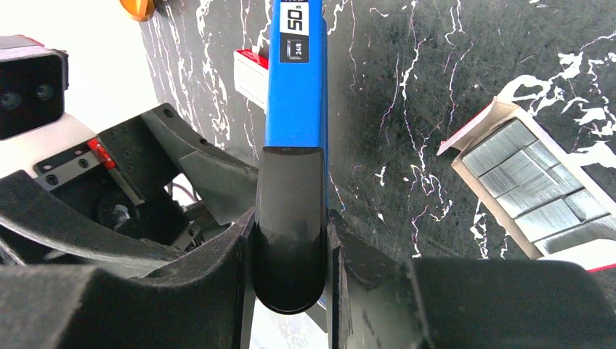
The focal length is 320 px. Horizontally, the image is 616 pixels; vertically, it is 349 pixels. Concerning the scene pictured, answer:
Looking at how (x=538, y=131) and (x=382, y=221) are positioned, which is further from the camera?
(x=382, y=221)

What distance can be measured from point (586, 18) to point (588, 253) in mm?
91

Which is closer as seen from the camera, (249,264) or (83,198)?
(249,264)

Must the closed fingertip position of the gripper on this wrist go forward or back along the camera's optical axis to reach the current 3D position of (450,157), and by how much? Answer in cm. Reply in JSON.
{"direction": "forward", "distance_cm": 2.7}

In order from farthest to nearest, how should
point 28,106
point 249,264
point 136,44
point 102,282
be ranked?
point 136,44
point 28,106
point 249,264
point 102,282

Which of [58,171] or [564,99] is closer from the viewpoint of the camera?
[564,99]

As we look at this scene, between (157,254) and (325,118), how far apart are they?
9.9 centimetres

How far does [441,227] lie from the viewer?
0.649ft

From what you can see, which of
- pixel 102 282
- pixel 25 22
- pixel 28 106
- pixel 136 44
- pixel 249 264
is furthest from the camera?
pixel 136 44

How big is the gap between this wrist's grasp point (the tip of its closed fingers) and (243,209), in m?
0.094

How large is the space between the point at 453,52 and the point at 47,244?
0.202 metres

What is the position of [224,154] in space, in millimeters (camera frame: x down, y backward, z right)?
(-17, -228, -61)

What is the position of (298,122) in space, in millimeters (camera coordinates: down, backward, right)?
(-22, -129, -4)

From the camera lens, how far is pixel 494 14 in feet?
0.442

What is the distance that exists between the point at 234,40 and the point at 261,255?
0.818ft

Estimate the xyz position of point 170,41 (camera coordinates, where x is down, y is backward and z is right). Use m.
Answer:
(-0.186, -0.429, -0.190)

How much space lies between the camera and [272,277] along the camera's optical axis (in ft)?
0.380

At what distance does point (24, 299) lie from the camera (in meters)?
0.031

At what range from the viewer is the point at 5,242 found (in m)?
0.128

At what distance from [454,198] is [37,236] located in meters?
0.204

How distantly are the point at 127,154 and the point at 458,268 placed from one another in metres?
0.213

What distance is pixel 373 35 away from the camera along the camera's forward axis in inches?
7.26

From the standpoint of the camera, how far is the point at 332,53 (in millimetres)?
214

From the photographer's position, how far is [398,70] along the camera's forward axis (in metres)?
0.180

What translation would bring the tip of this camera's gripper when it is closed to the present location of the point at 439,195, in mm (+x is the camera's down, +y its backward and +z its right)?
(-7, -40, 87)

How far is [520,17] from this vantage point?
12.8 cm

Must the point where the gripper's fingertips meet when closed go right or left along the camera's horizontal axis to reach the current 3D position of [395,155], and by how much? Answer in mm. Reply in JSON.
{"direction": "right", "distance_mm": 64}
